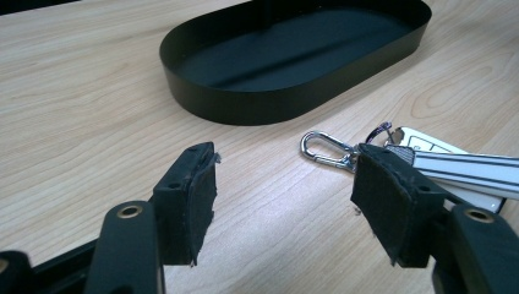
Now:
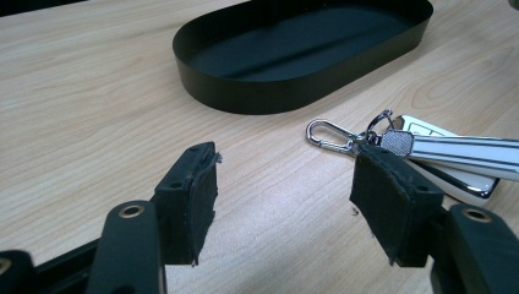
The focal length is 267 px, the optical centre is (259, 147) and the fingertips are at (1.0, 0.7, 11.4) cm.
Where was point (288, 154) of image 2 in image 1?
[281, 170]
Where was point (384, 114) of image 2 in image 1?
[383, 127]
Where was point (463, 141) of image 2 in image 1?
[464, 158]
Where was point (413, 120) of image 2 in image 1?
[413, 133]
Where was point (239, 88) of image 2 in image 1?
[230, 98]
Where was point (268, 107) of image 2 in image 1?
[260, 117]
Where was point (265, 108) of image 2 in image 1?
[257, 118]
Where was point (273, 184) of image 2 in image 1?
[266, 202]
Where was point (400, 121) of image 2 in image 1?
[400, 134]
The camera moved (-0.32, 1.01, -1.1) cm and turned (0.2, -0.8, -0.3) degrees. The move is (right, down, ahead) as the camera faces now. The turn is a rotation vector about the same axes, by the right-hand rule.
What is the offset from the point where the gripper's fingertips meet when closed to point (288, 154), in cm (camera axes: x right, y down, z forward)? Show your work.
Match in image 1: (281, 170)
Lens distortion: small
With the camera's turn undone = (281, 170) rotated by (-0.2, 0.8, 0.3) degrees = (285, 171)
Shift in y = 171 − 154 = 17 px
Pixels from centre = 171 − 147 = 24 px
Depth = (focal length × move down − pixels from centre × move ahead) / shift = (267 × 1.01 − 24 × (-1.1)) / 17 = (269.67 − (-26.4)) / 17 = 296.07 / 17 = 17.4 cm
Right of the camera = (x − centre x) × depth / focal length = (288 − 259) × 17.4 / 267 = 1.9 cm
Down from the camera = (y − centre y) × depth / focal length = (154 − 147) × 17.4 / 267 = 0.5 cm
From the fingertips = (right, down, depth) − fingertips = (1.9, 0.5, 17.4) − (1.0, 0.7, 11.4) = (0.9, -0.2, 6.0) cm
Would closing now pinch that exact spot? no
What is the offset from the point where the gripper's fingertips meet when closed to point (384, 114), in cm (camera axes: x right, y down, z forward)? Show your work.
Match in image 1: (383, 127)
Lens distortion: small
With the camera's turn undone = (383, 127) rotated by (-0.2, 0.8, 0.3) degrees = (388, 128)
Shift in y = 128 − 114 = 14 px
Pixels from centre = 128 − 147 = -19 px
Depth = (focal length × move down − pixels from centre × move ahead) / shift = (267 × 1.01 − (-19) × (-1.1)) / 14 = (269.67 − 20.9) / 14 = 248.77 / 14 = 17.8 cm
Right of the camera = (x − centre x) × depth / focal length = (384 − 259) × 17.8 / 267 = 8.3 cm
Down from the camera = (y − centre y) × depth / focal length = (114 − 147) × 17.8 / 267 = -2.2 cm
From the fingertips = (right, down, depth) − fingertips = (8.3, -2.2, 17.8) − (1.0, 0.7, 11.4) = (7.3, -2.9, 6.4) cm
Would closing now pinch that exact spot? no
